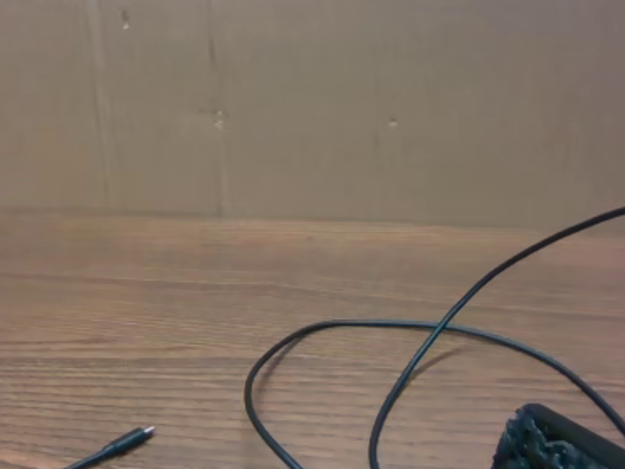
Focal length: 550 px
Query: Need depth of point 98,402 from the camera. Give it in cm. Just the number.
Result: 36.5
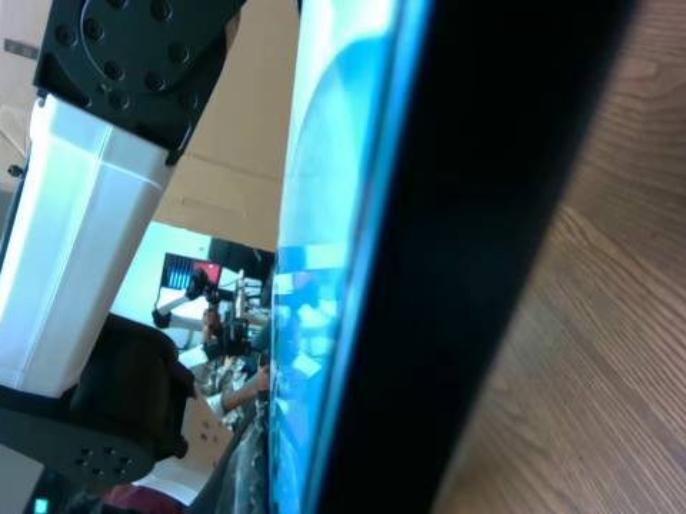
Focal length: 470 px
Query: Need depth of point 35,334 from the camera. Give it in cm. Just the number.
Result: 22.8
